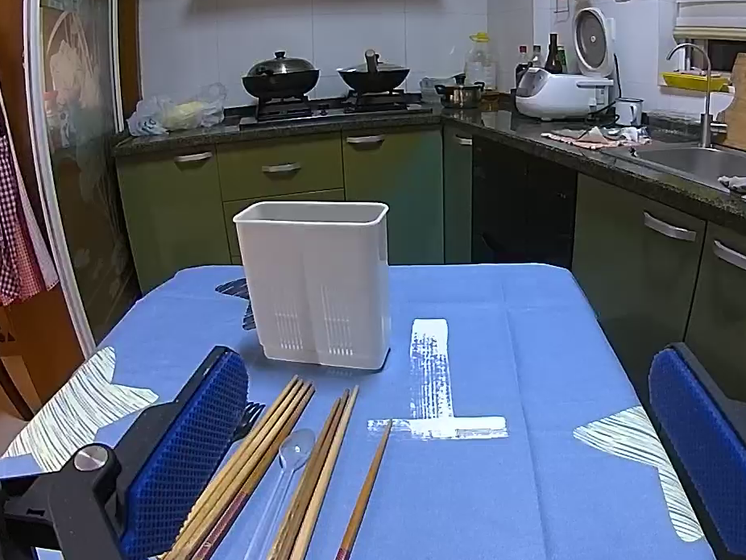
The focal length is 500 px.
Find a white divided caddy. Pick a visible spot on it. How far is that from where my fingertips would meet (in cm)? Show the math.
Where the fingertips would meet: at (446, 353), depth ≈ 12.9 cm
White divided caddy: at (314, 261), depth ≈ 44.3 cm
Ahead = object depth - fingertip depth = 44.3 - 12.9 = 31.4 cm
Right of the fingertips ≈ -11.8 cm
Down from the fingertips ≈ 0.4 cm
Distance = √(ahead² + right² + down²) = √(31.4² + (-11.8)² + 0.4²) = 33.5 cm
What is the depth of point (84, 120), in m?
1.286
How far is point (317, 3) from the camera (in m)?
2.128
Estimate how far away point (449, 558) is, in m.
0.269
